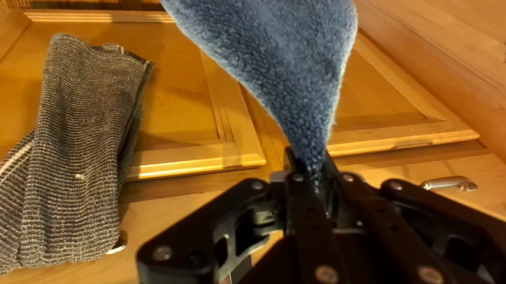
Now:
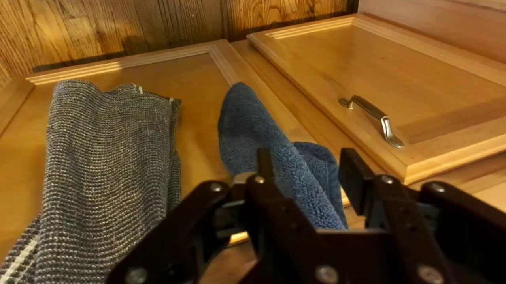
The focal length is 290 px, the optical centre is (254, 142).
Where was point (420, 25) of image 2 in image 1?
[378, 37]
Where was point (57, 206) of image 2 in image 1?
[46, 125]
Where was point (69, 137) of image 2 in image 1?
[60, 79]
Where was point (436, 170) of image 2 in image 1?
hidden
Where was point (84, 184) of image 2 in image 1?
[67, 115]
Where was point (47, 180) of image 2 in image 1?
[41, 107]
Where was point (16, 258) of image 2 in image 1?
[15, 153]
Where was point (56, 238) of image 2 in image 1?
[44, 145]
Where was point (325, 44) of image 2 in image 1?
hidden
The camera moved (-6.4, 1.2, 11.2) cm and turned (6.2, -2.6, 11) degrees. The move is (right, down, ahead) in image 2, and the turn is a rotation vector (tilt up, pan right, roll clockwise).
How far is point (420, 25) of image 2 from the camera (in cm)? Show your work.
Match in image 1: (378, 37)
Lens distortion: small
With the camera's turn undone = (378, 37) rotated by (-6.2, 2.6, -11) degrees = (370, 47)
Shift in x = 370 - 420 = -50 px
Pixels from centre = 370 - 254 = 116 px
Depth = (focal length * move right - pixels from centre * move ahead) / shift = (290 * (-6.4) - 116 * 11.2) / (-50) = (-1856 - 1299.2) / (-50) = -3155.2 / (-50) = 63.1 cm
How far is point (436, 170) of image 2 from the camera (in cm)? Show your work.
Match in image 1: hidden, so can't triangulate
Depth by eye ≈ 30.7 cm
